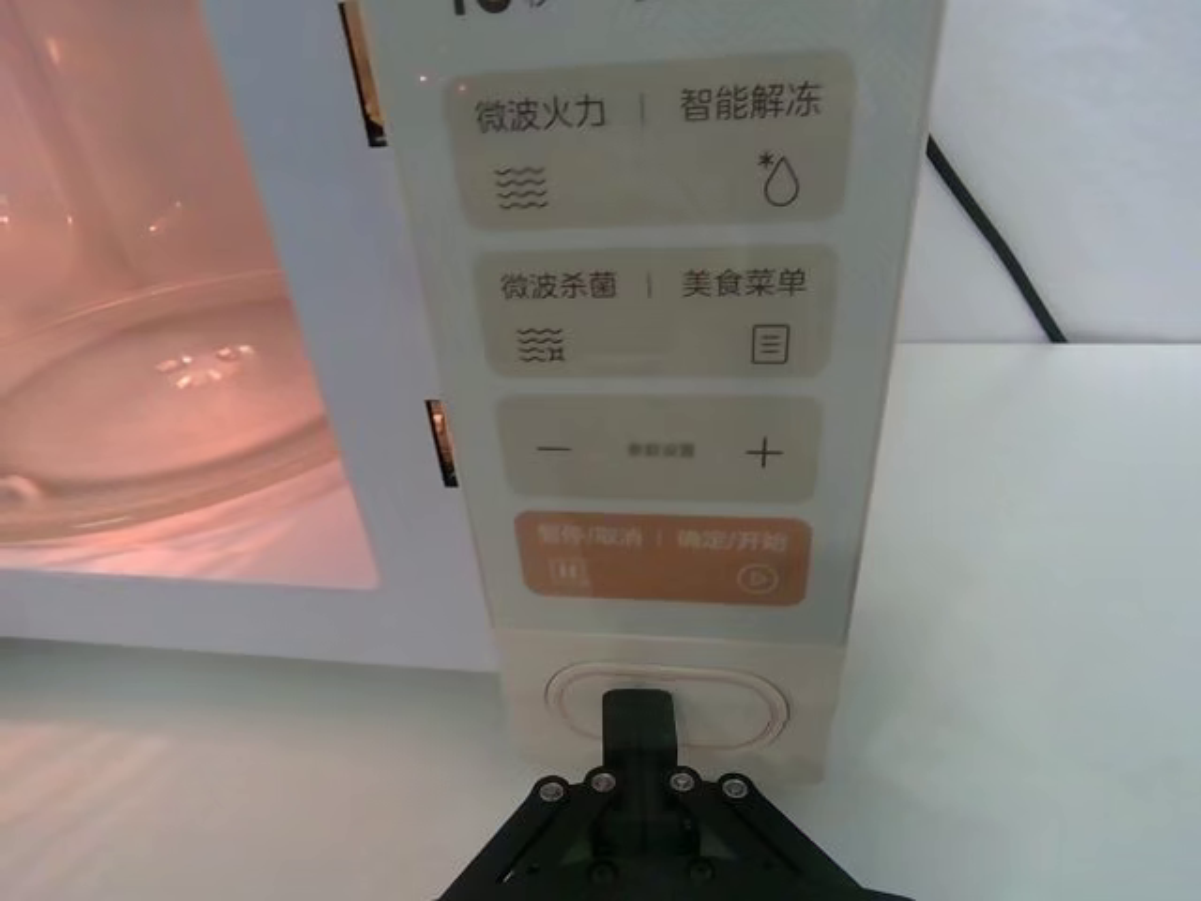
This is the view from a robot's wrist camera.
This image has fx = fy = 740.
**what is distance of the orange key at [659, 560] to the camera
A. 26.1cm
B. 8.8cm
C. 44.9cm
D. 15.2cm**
D

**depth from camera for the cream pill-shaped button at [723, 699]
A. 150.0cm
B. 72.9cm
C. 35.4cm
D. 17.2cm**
D

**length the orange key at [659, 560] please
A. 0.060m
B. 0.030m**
A

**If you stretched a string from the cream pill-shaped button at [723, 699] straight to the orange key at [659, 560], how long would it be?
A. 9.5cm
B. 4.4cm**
B

